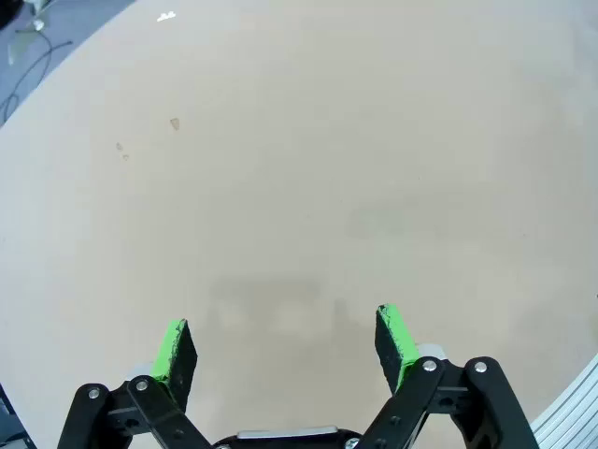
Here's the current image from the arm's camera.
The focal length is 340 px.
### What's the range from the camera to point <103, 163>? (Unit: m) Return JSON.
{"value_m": 0.276}

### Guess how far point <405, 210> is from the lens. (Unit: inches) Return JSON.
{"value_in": 9.9}

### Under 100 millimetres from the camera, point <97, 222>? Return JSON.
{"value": false}

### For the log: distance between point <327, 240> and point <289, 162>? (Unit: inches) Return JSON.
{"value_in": 2.7}

